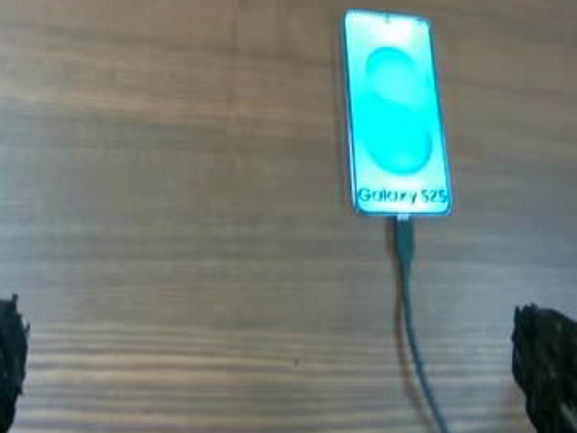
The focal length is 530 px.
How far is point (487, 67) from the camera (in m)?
0.407
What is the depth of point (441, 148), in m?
0.365
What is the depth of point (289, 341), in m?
0.310
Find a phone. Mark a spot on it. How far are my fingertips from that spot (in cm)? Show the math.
Where the fingertips would meet: pixel (274, 332), depth ≈ 9.5 cm
Phone: pixel (396, 127), depth ≈ 36.0 cm
Forward = object depth − fingertip depth = 36.0 − 9.5 = 26.5 cm
Right of the fingertips ≈ 8.1 cm
Down from the fingertips ≈ -4.7 cm
Total distance = √(forward² + right² + down²) = √(26.5² + 8.1² + (-4.7)²) = 28.1 cm
